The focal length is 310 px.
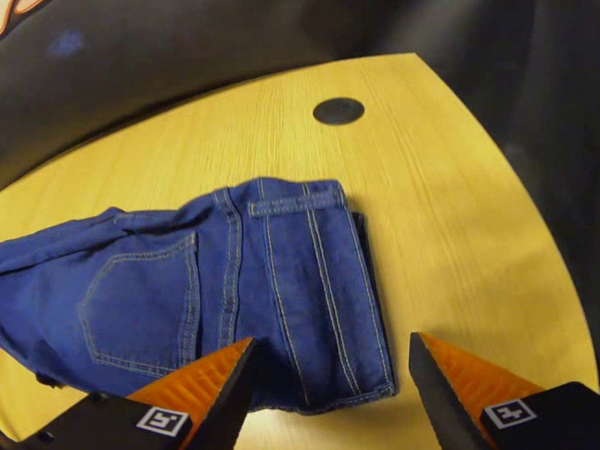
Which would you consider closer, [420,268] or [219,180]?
[420,268]

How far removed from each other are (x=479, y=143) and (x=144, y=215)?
312mm

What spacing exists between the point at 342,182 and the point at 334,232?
66mm

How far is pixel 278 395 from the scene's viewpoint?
0.145 meters

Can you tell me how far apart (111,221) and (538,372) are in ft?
1.174

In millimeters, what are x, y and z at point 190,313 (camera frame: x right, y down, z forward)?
(-76, 68, 186)

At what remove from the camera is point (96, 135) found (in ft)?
1.350

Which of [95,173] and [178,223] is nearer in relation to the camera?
[178,223]

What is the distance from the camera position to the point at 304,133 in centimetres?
29.2

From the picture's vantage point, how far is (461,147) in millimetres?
241

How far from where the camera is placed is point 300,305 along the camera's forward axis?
0.571ft

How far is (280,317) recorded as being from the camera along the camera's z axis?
0.170m

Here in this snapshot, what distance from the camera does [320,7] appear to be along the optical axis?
29.3cm

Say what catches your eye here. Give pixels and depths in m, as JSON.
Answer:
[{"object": "back pocket", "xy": [142, 302], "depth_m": 0.194}]

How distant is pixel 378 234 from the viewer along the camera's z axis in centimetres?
21.1

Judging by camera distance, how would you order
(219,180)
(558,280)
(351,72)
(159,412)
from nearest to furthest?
(159,412) → (558,280) → (219,180) → (351,72)

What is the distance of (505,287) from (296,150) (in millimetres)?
225

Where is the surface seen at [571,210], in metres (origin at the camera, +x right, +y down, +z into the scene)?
(0.550, -0.032, 0.419)
